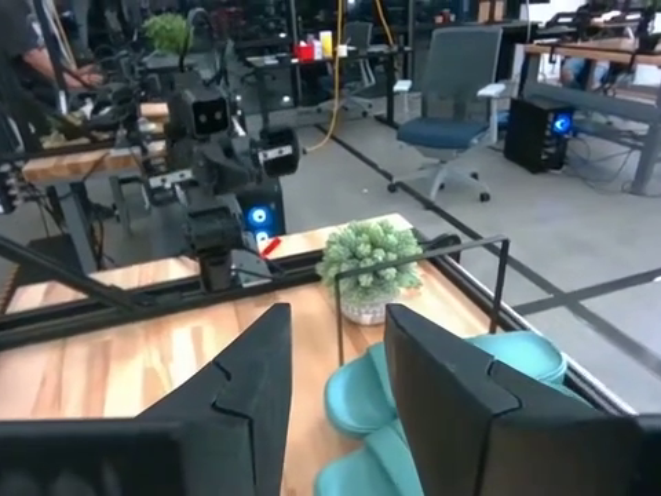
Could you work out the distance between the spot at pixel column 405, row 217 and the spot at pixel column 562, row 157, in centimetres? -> 152.3
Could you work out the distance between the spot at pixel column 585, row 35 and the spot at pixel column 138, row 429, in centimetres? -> 431.3
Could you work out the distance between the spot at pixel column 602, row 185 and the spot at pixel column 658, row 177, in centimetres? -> 44.0
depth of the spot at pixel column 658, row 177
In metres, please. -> 3.294
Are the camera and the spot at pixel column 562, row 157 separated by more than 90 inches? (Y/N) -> Y.
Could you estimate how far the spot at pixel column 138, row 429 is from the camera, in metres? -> 0.035
